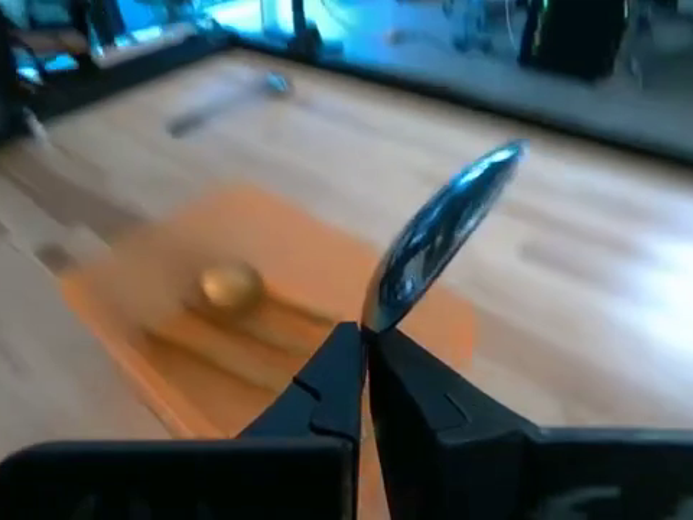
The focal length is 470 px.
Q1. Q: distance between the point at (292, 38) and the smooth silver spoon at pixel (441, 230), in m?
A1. ~0.628 m

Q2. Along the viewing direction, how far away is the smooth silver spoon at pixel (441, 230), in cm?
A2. ~9.2 cm

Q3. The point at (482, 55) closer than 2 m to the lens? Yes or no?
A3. no

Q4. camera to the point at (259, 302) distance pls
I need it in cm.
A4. ~30.4 cm

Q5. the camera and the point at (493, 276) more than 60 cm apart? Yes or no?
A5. no

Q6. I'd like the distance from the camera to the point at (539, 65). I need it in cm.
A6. ~264.5 cm

